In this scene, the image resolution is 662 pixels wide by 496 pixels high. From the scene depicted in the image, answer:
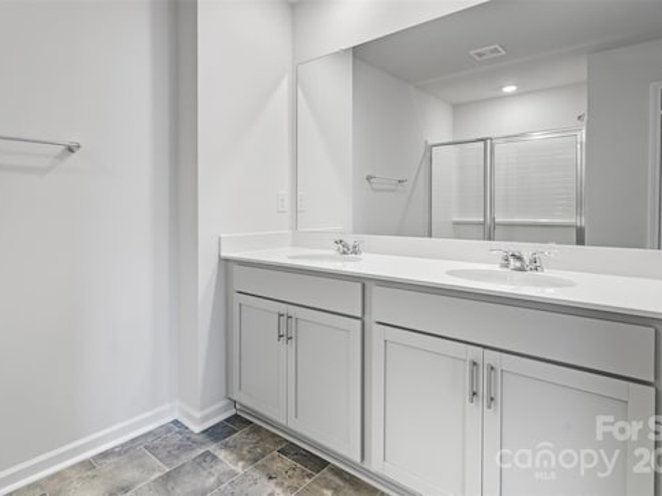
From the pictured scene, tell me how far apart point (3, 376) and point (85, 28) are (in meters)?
1.45

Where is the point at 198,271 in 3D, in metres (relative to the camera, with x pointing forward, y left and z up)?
(1.97, 0.66, -0.12)

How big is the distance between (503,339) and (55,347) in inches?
66.6

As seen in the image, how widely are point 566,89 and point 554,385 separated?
1.15m

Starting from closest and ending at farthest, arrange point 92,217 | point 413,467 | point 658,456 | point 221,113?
point 658,456
point 413,467
point 92,217
point 221,113

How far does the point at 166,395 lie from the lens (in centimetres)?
203

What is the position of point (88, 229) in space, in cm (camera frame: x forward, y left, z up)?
(169, 106, 8)

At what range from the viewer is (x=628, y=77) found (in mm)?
1531

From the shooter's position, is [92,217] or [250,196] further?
[250,196]

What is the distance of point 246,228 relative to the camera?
222 centimetres

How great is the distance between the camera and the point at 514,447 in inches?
48.4

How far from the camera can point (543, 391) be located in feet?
3.87

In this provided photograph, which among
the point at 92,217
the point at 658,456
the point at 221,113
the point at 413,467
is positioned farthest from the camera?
the point at 221,113

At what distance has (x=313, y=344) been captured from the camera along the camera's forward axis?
5.67 ft

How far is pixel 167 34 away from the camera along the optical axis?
1981mm

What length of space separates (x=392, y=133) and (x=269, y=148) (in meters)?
0.71

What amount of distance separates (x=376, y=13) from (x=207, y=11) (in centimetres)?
86

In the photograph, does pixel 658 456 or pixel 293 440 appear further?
pixel 293 440

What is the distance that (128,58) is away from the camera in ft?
5.96

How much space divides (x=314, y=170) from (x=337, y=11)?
88cm

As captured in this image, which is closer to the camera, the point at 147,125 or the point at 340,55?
the point at 147,125

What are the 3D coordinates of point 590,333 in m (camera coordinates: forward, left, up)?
(1.11, -0.66, -0.22)

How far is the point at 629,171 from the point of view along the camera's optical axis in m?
1.54
